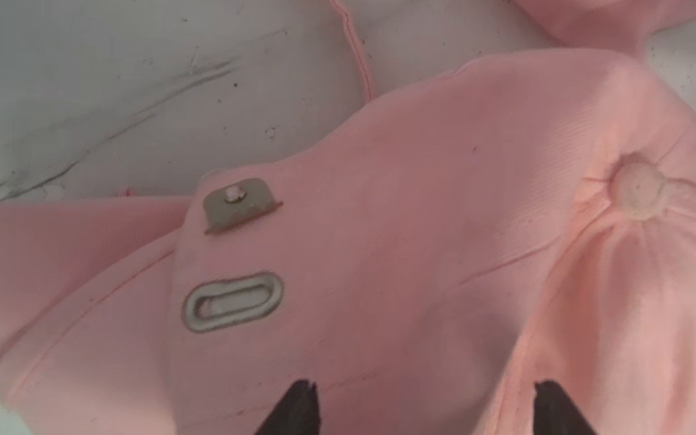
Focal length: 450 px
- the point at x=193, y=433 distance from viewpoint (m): 0.12
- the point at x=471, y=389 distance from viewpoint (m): 0.10
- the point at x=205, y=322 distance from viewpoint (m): 0.12
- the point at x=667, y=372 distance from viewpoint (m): 0.11
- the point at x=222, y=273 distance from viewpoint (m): 0.13
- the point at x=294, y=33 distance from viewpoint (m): 0.18
